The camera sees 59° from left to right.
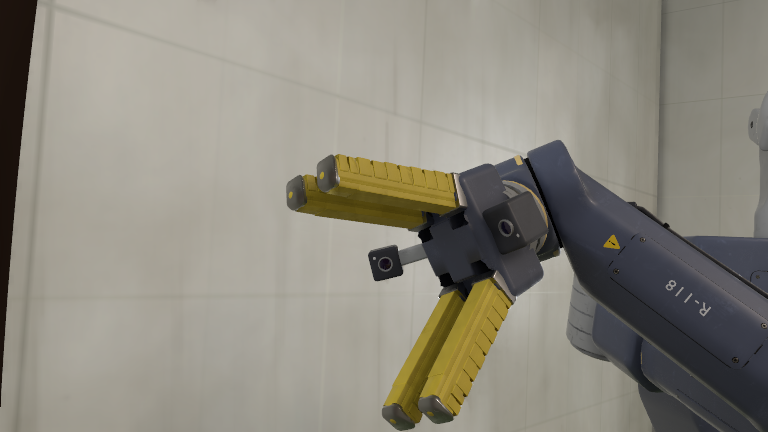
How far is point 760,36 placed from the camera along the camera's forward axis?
111.20 inches

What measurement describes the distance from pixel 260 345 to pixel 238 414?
0.128 meters

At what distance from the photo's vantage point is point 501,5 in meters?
1.976

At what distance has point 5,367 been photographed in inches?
36.63

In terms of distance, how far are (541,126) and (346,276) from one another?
100.5cm

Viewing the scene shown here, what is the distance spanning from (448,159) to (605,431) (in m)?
1.416

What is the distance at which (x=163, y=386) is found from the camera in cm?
111.8

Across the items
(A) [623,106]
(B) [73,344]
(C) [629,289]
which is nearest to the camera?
(C) [629,289]

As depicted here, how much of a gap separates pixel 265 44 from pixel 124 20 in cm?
28.7

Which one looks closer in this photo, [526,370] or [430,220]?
[430,220]

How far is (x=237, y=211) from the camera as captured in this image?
1.236 metres

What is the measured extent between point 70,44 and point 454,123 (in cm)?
101.4

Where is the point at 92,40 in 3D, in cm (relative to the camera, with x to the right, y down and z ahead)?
(-43.8, -26.4, 102.7)

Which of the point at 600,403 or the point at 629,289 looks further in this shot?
the point at 600,403

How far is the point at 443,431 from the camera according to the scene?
5.710ft

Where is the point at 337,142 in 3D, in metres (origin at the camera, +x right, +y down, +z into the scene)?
(-0.098, -0.155, 1.441)

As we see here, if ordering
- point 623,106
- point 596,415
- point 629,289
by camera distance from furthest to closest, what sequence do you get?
point 623,106, point 596,415, point 629,289

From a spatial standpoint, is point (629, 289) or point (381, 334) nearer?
point (629, 289)

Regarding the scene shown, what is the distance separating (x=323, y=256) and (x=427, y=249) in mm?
953

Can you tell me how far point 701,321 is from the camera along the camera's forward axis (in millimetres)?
469

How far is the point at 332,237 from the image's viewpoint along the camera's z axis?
4.684ft

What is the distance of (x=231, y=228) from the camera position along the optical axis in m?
1.226

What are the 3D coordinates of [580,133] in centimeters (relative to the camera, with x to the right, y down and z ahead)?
(69.1, -29.0, 240.1)
